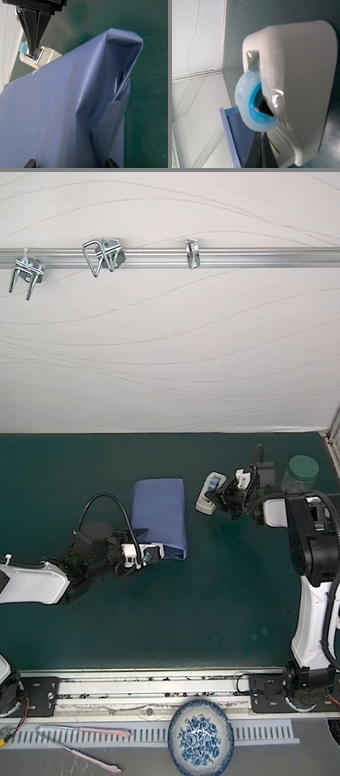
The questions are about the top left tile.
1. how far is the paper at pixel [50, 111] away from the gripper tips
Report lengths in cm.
About 4.5 cm.
